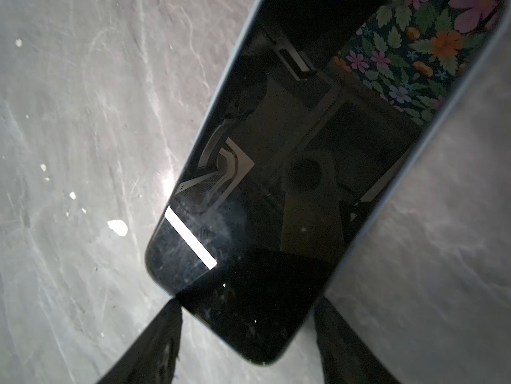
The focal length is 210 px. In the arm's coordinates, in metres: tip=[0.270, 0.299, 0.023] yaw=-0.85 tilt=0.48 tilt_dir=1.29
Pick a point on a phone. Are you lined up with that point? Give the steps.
Phone: at (343, 74)
Where the gripper would land: (242, 308)
Error right in the image: about 0.038 m
Error up in the image: about 0.088 m
Image right, in the arm's axes = (cos(yaw), sin(yaw)) = (cos(-0.85), sin(-0.85)) = (0.660, -0.751)
Image up, in the arm's axes = (-sin(yaw), cos(yaw)) = (0.751, 0.660)
Move = error right * image right + error up * image up = 0.038 * (0.660, -0.751) + 0.088 * (0.751, 0.660) = (0.091, 0.030) m
Goal = tip + move = (0.270, 0.299) + (0.091, 0.030) = (0.361, 0.329) m
Distance to move = sqrt(0.091^2 + 0.030^2) = 0.096 m
Lined up (within 0.02 m)? 0.096 >= 0.02, so no
